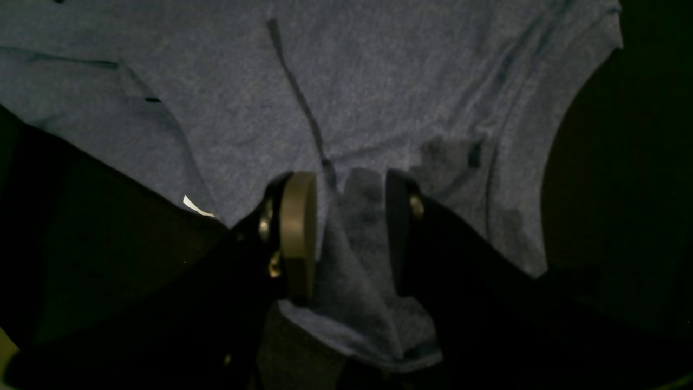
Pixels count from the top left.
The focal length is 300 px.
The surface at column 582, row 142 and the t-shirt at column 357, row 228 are 0.139 metres apart.
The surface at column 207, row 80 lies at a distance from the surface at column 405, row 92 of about 0.124 metres.
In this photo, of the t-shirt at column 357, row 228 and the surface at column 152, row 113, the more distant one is the surface at column 152, row 113.
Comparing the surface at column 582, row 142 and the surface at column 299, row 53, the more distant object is the surface at column 299, row 53.
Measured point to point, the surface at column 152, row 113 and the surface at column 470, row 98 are 0.213 metres apart.
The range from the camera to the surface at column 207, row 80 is 0.184 metres.
